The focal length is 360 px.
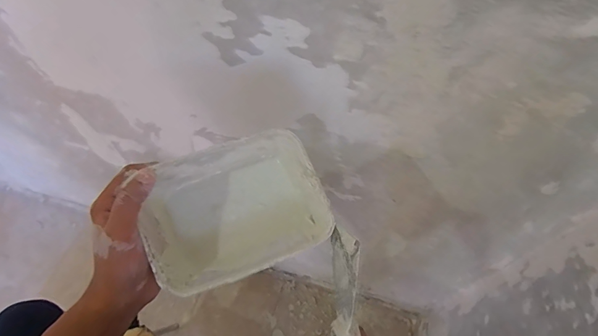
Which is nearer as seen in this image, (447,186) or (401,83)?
(401,83)

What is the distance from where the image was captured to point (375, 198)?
705 millimetres

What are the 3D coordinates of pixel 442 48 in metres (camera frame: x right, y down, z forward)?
(0.155, -0.129, 0.395)

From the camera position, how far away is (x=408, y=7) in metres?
0.372

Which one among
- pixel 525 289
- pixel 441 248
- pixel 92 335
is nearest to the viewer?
pixel 92 335

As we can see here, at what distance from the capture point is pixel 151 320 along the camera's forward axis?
4.347 feet

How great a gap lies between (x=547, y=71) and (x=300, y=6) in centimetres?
27.3

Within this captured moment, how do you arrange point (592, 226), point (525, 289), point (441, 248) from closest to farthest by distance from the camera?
point (592, 226) → point (525, 289) → point (441, 248)

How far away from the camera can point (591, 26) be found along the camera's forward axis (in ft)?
1.094

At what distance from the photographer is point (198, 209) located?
39.8cm

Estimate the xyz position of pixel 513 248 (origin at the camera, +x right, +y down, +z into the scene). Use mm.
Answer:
(418, 157, 713)

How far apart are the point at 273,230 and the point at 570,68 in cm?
35.0

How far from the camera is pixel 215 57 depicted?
521mm

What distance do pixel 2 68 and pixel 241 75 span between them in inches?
21.72

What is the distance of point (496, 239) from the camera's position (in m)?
0.712

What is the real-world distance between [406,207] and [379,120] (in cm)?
24.2

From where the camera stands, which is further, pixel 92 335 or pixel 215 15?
pixel 215 15

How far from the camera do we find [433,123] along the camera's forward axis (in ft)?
1.641

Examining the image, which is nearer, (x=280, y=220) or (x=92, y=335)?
(x=92, y=335)

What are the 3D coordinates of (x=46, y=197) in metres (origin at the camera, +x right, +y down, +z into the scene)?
(-1.118, 0.133, 1.616)

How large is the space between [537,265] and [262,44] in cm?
63.2

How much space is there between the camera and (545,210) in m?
0.591

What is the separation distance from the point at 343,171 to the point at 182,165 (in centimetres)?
37.9
